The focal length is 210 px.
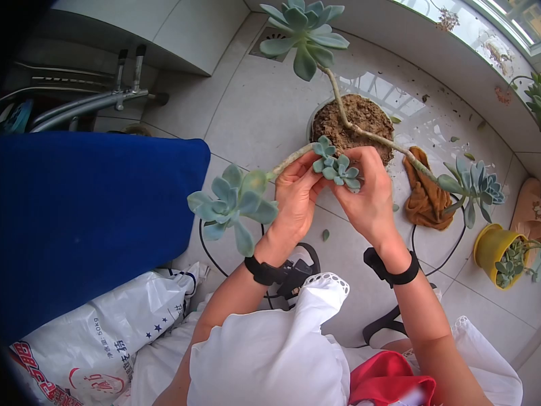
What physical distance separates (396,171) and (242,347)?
445 millimetres

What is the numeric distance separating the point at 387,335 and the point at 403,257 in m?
0.316

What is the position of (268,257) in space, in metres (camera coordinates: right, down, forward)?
(-0.004, 0.081, 0.305)

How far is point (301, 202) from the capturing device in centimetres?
29.4

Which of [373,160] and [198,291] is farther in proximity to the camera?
[198,291]

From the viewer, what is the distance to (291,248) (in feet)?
1.039

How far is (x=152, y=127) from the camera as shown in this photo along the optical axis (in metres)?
0.558

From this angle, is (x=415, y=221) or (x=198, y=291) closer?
(x=415, y=221)

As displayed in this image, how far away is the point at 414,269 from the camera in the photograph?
241mm

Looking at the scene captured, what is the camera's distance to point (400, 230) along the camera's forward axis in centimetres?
42.0

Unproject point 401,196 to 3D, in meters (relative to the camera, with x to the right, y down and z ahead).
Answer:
(0.293, -0.017, 0.405)

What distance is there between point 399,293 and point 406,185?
0.828 feet

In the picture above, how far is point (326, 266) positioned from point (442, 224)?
306 millimetres

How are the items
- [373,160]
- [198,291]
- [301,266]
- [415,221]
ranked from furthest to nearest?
[198,291] > [415,221] > [301,266] > [373,160]

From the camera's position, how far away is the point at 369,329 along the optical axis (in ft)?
1.515

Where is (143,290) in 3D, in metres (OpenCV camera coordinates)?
(-0.325, 0.211, 0.420)

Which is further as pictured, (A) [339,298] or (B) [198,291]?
(B) [198,291]

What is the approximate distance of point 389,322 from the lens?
0.408 meters

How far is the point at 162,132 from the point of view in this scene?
554 mm

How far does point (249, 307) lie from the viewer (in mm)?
303

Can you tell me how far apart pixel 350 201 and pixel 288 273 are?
5.92 inches

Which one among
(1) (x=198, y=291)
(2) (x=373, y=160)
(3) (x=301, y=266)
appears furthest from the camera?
(1) (x=198, y=291)

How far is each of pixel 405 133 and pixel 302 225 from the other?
1.651 m
